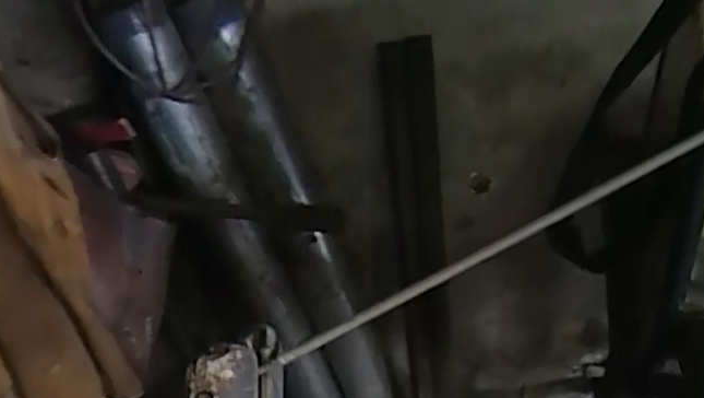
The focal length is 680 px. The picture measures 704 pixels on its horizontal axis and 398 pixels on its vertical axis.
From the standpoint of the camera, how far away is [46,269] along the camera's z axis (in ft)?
1.69

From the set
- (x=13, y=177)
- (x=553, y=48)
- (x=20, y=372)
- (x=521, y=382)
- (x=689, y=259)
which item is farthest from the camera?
(x=521, y=382)

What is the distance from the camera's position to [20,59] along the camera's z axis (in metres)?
0.94

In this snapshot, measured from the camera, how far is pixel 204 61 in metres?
0.79

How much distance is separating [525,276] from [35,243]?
0.71 m

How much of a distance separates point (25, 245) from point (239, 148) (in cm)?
35.3

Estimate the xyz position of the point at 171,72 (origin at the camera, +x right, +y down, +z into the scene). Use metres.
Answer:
(-0.209, -0.146, 0.801)

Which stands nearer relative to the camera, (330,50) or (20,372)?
(20,372)

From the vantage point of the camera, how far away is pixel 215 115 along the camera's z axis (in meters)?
0.79

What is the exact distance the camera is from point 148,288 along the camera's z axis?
64.1 centimetres

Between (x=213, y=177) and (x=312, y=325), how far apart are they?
0.909 feet

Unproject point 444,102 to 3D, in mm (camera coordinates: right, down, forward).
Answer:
(119, -123, 871)

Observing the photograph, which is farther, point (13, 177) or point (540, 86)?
point (540, 86)

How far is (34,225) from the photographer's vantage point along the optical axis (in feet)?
1.62

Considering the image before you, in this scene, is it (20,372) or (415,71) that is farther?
(415,71)

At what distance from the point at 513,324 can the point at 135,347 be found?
2.040 ft

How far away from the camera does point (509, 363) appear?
1.09 m

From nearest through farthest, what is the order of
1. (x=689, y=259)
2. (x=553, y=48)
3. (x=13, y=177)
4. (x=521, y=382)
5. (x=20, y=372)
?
(x=689, y=259) → (x=13, y=177) → (x=20, y=372) → (x=553, y=48) → (x=521, y=382)

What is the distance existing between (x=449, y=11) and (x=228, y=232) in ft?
1.25

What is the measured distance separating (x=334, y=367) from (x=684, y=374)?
0.68m

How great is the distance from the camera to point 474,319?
1.05 metres

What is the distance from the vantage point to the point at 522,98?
846 millimetres

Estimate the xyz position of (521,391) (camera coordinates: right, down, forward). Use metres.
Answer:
(0.284, 0.323, 1.120)
